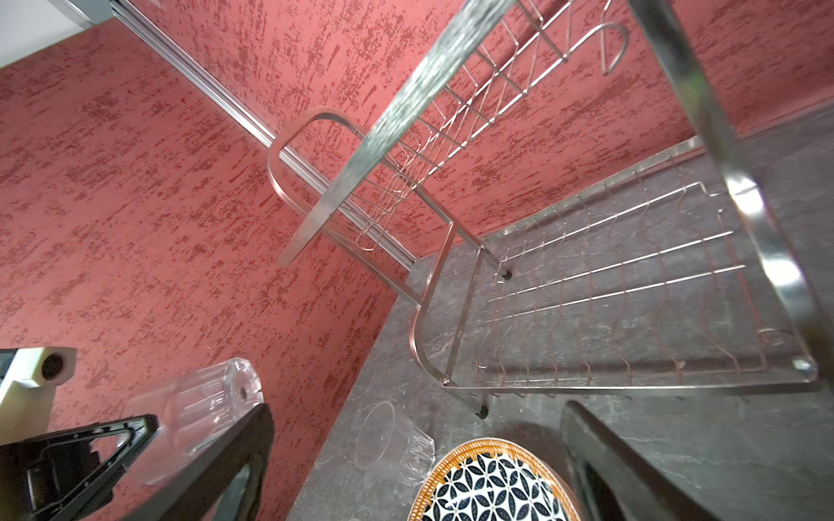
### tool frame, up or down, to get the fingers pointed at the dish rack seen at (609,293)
down

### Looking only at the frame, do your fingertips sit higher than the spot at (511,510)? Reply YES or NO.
YES

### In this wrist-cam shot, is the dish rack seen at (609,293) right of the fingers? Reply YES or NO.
YES

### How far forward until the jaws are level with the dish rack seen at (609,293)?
about 24.4 cm

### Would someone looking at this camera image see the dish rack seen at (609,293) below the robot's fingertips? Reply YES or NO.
NO

